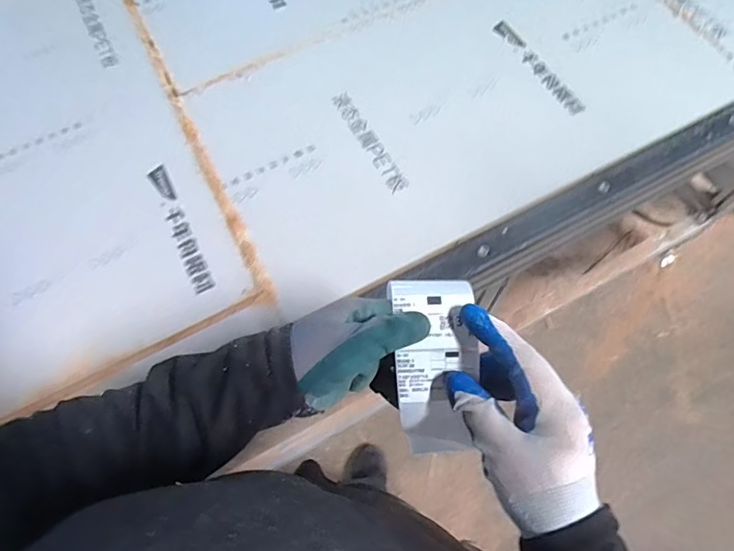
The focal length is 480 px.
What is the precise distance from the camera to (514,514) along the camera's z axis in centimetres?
30.5

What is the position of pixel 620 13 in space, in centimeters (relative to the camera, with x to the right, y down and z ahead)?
(39.3, -40.5, 74.1)

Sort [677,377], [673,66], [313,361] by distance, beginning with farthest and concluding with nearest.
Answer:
[677,377], [673,66], [313,361]

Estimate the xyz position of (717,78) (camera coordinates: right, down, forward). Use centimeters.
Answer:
(50.0, -28.1, 68.1)

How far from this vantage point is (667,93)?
67.5 cm

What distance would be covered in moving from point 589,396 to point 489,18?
44.66 inches

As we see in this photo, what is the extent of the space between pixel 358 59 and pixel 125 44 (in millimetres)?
362

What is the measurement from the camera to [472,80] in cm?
70.1

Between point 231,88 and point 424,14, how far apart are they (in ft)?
1.062

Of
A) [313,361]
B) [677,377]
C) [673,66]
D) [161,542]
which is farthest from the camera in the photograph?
[677,377]

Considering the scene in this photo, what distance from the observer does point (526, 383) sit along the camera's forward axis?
31.1 cm

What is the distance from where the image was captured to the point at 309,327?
343 mm

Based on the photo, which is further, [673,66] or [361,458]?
[361,458]

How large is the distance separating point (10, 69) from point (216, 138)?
1.464 feet

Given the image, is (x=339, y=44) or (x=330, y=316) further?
(x=339, y=44)

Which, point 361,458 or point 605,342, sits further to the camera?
point 605,342

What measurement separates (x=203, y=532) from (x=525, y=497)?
19.2 centimetres

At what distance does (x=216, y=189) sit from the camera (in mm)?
625

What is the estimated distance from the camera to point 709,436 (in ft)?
4.453

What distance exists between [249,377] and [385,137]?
0.439m

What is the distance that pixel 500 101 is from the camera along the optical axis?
27.02 inches

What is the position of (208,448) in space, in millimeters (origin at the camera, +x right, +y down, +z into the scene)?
(-113, 124, 343)

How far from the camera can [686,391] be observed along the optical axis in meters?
1.404
